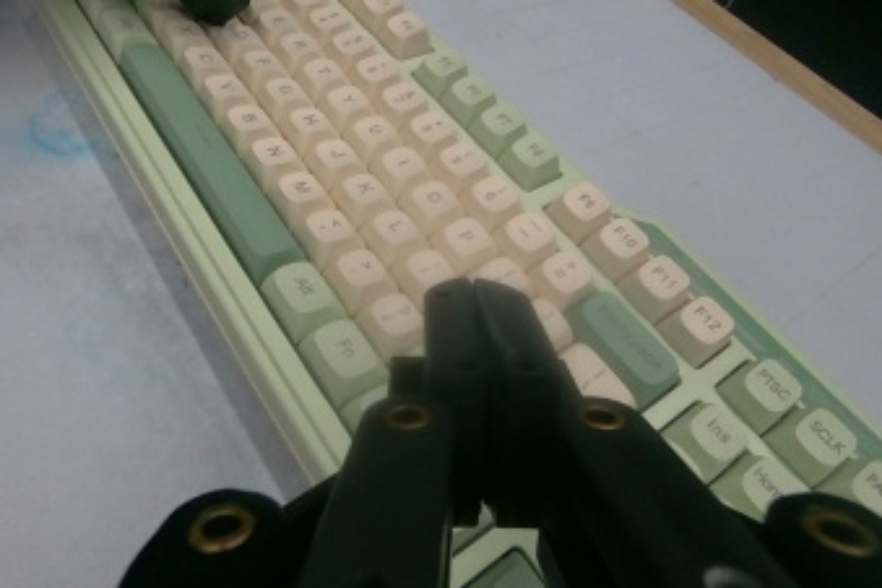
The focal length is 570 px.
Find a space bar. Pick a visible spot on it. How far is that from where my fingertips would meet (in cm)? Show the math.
Where the fingertips would meet: at (470, 344), depth ~ 11.2 cm
Space bar: at (256, 232), depth ~ 17.4 cm
Forward = object depth - fingertip depth = 17.4 - 11.2 = 6.2 cm
Right of the fingertips ~ -6.1 cm
Down from the fingertips ~ -3.1 cm
Total distance = sqrt(forward**2 + right**2 + down**2) = sqrt(6.2**2 + (-6.1)**2 + (-3.1)**2) = 9.2 cm
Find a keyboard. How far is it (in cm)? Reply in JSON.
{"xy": [352, 178], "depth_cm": 19.3}
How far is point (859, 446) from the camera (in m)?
0.170
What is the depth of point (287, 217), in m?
0.183
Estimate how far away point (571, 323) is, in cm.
17.7
